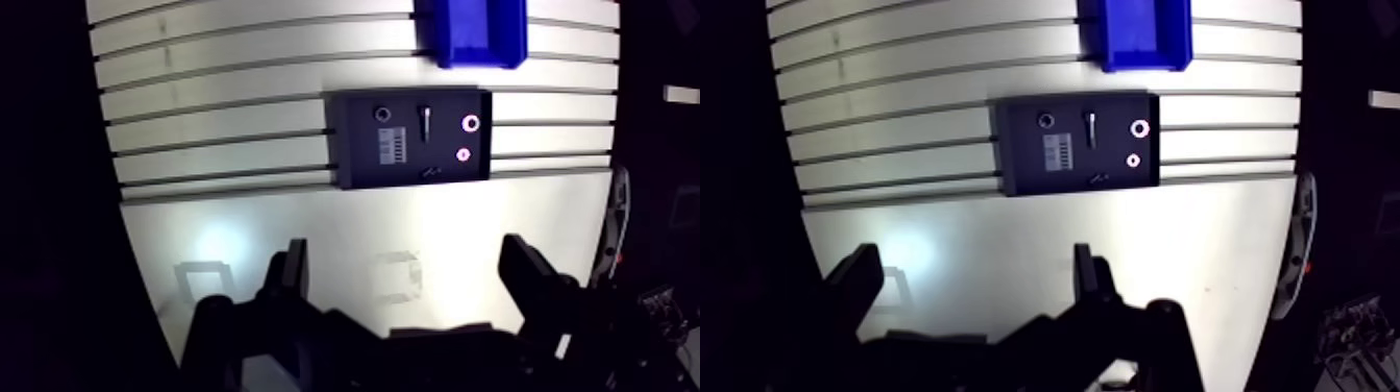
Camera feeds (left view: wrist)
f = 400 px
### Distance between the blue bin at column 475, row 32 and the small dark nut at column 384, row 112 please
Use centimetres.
17.0 cm

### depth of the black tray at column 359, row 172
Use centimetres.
55.0 cm

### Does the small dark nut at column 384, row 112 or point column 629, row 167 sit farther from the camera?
Point column 629, row 167

